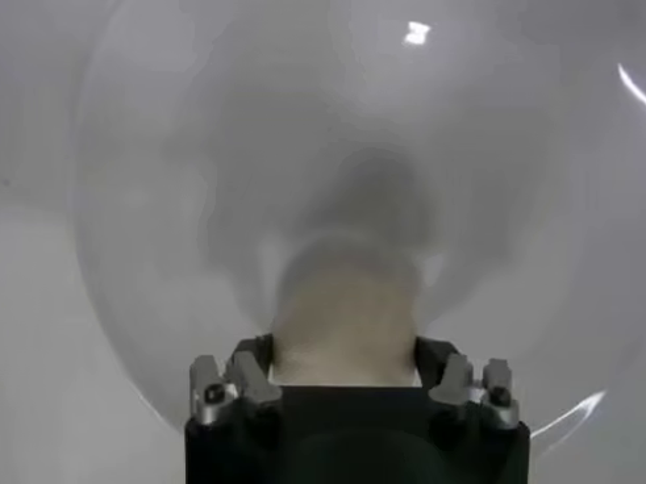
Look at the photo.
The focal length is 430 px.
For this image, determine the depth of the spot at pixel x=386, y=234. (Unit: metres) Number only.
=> 0.241
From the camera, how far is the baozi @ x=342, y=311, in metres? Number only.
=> 0.229
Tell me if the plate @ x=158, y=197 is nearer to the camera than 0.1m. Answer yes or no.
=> no
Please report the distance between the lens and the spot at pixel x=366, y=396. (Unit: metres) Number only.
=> 0.158
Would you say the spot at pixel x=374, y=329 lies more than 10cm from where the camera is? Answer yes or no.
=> yes
